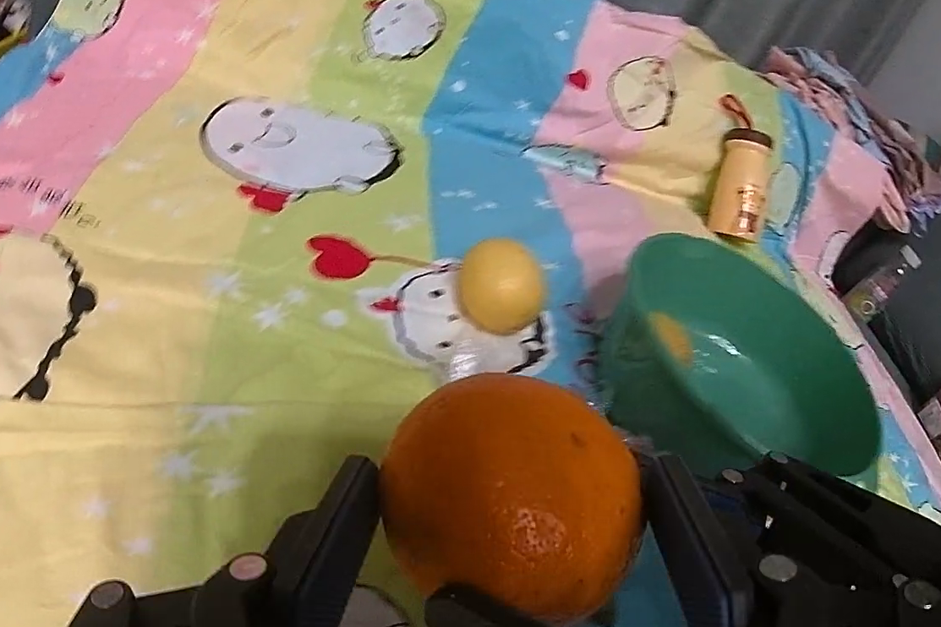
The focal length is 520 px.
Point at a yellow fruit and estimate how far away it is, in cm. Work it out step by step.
Location: (501, 286)
Edges: (501, 238), (501, 335)
Size in pixels = 335 - 238 = 97 px
Actual size: about 5.7 cm
Distance = focal length * actual size / size in pixels = 520 * 5.7 / 97 = 30.6 cm
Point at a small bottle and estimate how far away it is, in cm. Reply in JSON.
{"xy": [867, 297], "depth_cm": 74.7}
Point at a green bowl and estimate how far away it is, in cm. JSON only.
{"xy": [718, 362], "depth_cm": 38.8}
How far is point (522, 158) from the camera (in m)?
0.523
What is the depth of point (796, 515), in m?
0.124
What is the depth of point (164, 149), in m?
0.290
